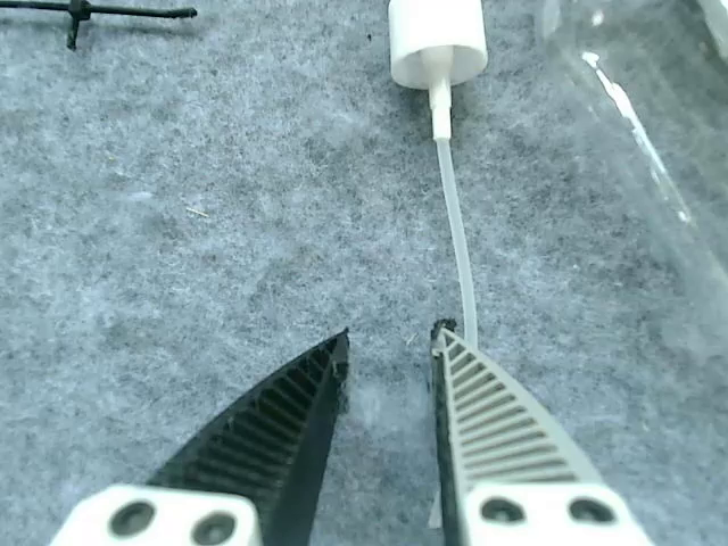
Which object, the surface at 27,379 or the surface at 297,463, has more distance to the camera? The surface at 27,379
